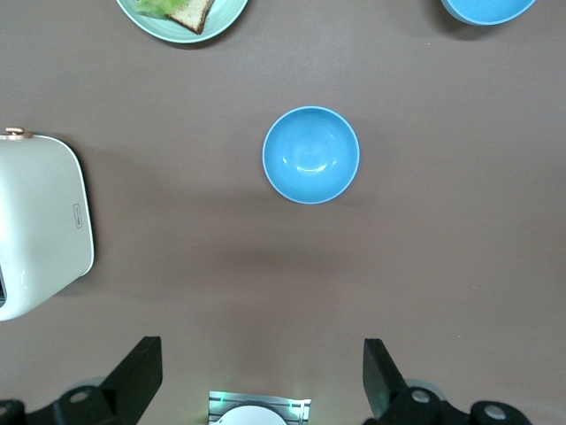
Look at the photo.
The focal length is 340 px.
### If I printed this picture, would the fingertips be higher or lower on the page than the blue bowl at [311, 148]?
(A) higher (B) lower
B

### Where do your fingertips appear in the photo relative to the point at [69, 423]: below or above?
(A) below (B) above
B

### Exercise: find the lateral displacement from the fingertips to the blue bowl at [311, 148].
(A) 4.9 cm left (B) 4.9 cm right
B

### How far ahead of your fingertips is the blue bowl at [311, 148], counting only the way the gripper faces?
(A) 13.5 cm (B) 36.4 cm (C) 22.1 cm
B

